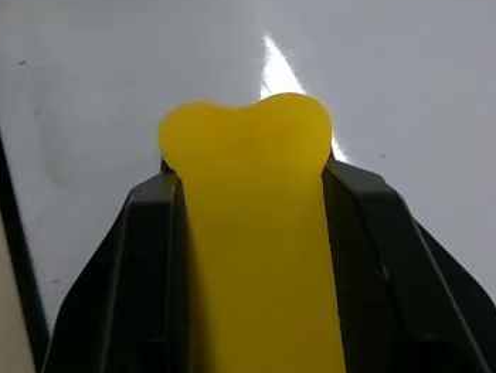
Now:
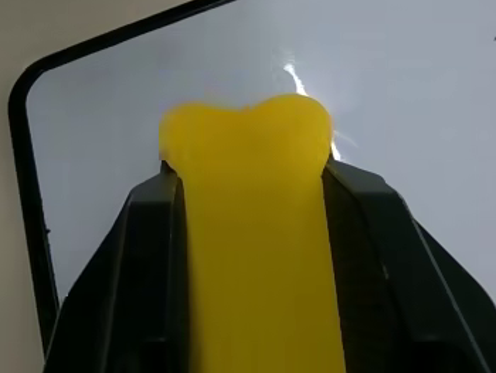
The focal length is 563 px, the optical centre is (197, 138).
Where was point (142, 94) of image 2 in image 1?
out of view
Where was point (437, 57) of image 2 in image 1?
out of view
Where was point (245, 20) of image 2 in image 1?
out of view
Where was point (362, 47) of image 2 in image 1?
out of view
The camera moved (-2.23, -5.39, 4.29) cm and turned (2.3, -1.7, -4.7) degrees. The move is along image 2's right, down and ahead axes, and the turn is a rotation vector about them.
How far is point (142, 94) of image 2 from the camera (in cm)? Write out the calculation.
Match in image 1: out of view, so can't triangulate
Depth ≈ 13.9 cm
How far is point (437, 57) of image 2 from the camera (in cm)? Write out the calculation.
Match in image 1: out of view, so can't triangulate
Depth ≈ 12.7 cm
